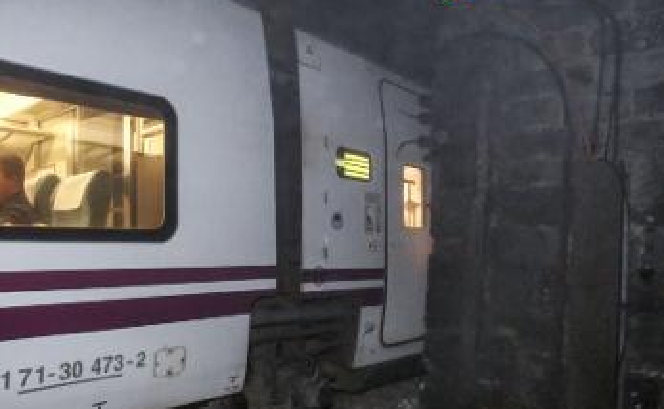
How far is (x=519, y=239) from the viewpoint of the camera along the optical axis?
508 cm

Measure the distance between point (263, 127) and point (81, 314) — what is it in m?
1.81

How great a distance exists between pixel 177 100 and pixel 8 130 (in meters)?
1.15

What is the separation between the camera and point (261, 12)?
4.37m

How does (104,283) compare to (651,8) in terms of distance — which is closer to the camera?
(104,283)

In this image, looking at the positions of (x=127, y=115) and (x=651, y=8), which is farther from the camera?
(x=651, y=8)

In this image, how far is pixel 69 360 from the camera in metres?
3.03

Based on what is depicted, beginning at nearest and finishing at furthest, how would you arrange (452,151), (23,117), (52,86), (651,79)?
(52,86)
(23,117)
(651,79)
(452,151)

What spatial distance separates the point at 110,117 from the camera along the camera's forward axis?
3.60 m

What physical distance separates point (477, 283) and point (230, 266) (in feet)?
7.79

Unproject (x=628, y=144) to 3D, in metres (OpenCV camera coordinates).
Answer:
(2.25, -0.46, 4.59)

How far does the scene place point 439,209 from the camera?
18.6ft

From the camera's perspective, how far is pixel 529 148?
5.10m

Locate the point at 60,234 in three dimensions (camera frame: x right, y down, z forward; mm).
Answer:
(-1419, 154, 3018)

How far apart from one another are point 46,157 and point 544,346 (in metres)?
4.00

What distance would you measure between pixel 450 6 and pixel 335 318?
311 cm

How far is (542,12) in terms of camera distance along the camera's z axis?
16.8 ft

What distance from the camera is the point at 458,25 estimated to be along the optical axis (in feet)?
18.4

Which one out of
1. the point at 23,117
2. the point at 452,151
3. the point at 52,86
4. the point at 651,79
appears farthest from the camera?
the point at 452,151

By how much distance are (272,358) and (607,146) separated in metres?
3.05

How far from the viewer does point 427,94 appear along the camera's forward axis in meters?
6.28

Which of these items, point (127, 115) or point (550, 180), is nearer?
point (127, 115)

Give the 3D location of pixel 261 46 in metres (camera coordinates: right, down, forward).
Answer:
(-0.53, -1.16, 4.29)
